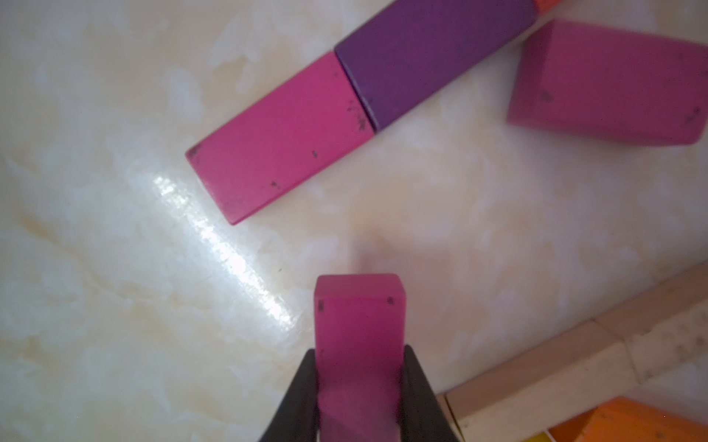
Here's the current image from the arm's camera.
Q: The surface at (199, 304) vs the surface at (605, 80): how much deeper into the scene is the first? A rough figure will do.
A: 3cm
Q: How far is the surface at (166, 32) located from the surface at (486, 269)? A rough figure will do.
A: 15cm
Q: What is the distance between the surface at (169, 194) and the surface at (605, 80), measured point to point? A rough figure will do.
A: 17cm
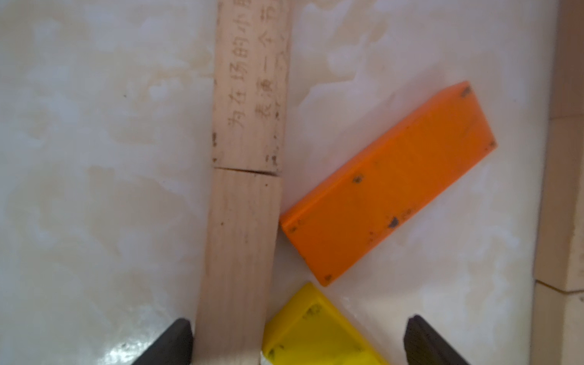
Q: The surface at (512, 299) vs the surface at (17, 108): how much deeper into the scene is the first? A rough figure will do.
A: 4cm
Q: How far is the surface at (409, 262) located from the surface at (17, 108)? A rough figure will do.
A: 16cm
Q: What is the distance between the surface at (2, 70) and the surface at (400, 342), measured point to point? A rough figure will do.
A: 19cm
